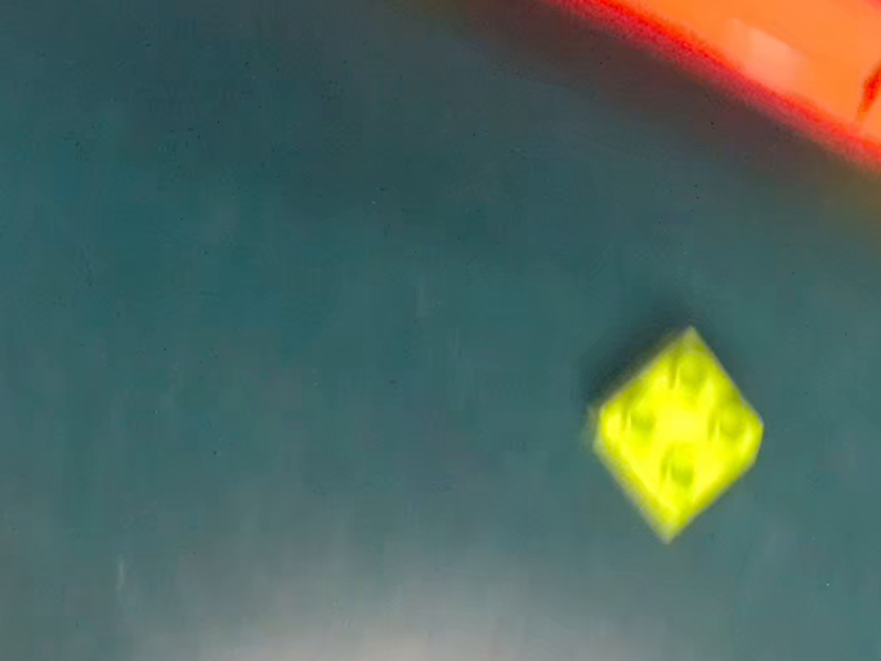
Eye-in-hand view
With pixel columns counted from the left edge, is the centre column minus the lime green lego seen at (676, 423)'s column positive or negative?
negative

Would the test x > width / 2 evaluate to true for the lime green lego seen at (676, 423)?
yes

